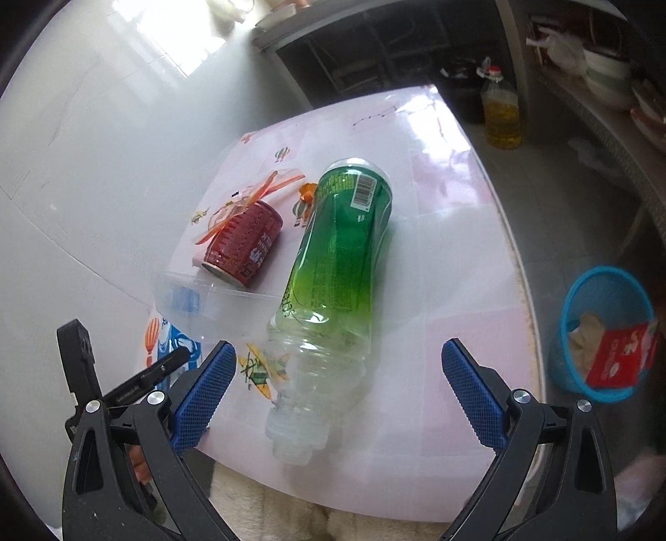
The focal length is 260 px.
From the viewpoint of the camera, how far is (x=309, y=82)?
105.2cm

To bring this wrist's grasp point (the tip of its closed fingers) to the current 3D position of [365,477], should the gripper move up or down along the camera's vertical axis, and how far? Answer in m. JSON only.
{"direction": "down", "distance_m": 0.103}

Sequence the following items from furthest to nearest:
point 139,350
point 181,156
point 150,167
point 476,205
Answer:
point 181,156 > point 150,167 > point 139,350 > point 476,205

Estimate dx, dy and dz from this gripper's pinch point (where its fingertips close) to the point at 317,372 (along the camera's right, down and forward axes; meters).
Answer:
(-0.014, 0.018, 0.004)

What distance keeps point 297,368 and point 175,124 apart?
72.0 cm

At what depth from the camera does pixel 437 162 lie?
25.1cm

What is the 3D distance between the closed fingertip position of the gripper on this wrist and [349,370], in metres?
0.03

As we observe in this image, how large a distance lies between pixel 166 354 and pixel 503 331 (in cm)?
31.7

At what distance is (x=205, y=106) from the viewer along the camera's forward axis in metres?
0.58

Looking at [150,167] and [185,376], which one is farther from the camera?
[150,167]

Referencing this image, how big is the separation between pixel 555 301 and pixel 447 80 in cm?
97.2

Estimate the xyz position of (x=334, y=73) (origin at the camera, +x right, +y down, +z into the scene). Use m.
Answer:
(-0.034, -1.229, 1.211)

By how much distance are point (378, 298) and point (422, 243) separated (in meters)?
0.06

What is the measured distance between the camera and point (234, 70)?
663 mm

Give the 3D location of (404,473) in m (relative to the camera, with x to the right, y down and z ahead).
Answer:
(0.042, 0.129, 0.125)

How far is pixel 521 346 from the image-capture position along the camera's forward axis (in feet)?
0.44

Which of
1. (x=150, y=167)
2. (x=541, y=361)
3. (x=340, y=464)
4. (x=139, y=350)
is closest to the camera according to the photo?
(x=541, y=361)

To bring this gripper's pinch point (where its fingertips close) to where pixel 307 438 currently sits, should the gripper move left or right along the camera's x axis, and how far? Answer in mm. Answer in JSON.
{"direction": "left", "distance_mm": 20}

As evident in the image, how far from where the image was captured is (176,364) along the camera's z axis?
0.689ft

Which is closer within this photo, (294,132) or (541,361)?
(541,361)

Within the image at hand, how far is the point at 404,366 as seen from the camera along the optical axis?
6.53 inches

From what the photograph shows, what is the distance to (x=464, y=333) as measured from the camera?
0.16 metres

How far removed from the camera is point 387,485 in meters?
0.12

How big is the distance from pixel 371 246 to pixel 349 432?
13.5 centimetres

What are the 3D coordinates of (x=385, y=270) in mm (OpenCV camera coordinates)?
(38, -3, 214)

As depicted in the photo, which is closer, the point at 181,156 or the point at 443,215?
the point at 443,215

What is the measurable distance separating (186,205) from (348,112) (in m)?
0.45
